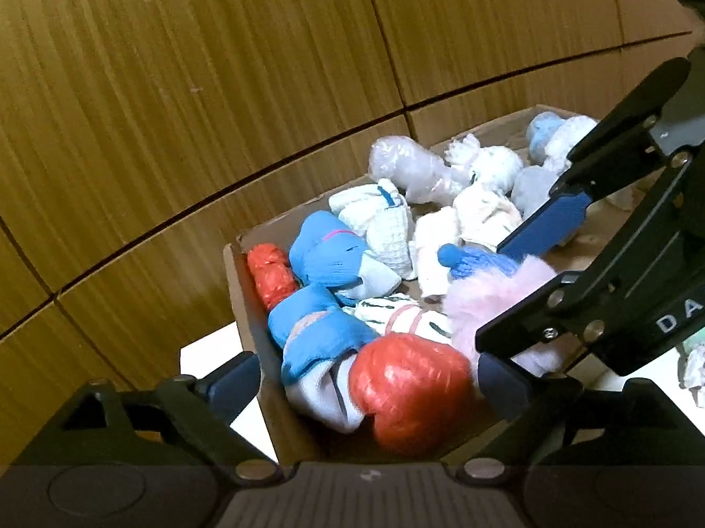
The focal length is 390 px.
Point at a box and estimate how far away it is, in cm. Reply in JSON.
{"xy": [298, 439], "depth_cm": 13.9}
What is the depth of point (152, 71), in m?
0.190
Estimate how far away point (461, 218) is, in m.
0.214
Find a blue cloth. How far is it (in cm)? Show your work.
Location: (338, 333)
Opposite edges: (283, 362), (363, 322)
Size in the image = √((363 - 283)² + (362 - 322)²) = 89 px
True size ≈ 3.8 cm
Depth = focal length × true size / size in the image = 390 × 3.8 / 89 = 16.7 cm
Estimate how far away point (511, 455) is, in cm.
6.2
